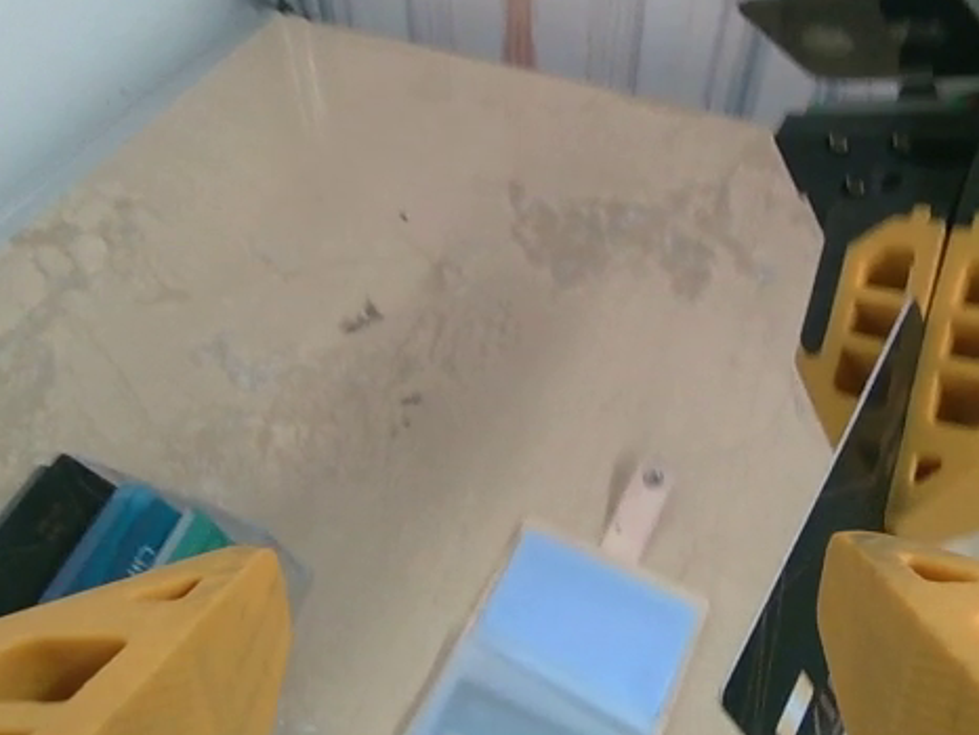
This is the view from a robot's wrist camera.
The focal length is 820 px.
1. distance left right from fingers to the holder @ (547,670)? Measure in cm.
right 0.2cm
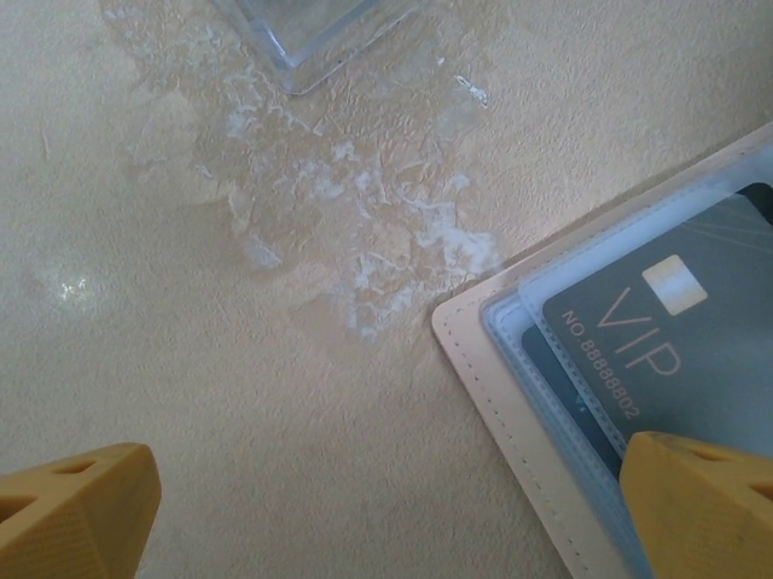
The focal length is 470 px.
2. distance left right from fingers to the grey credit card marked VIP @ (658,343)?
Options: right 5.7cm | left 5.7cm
right 5.7cm
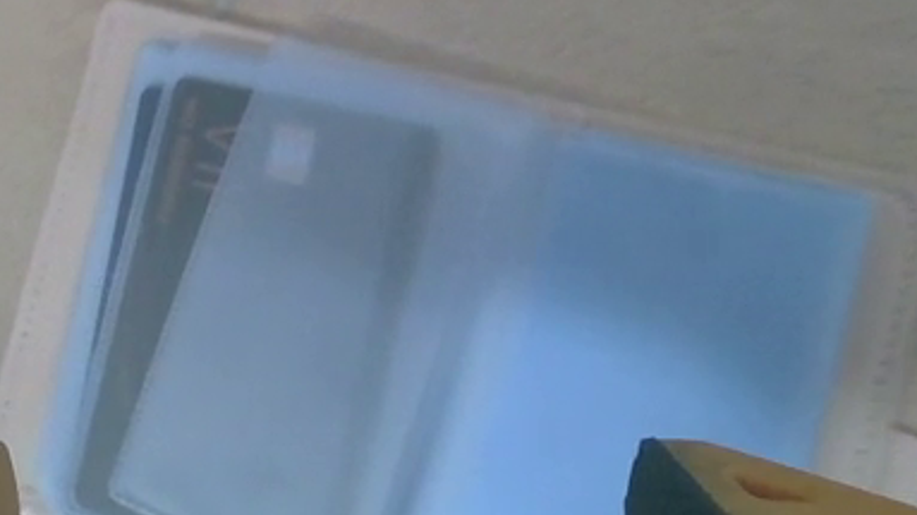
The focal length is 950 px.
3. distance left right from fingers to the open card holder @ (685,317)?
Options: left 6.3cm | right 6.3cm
right 6.3cm
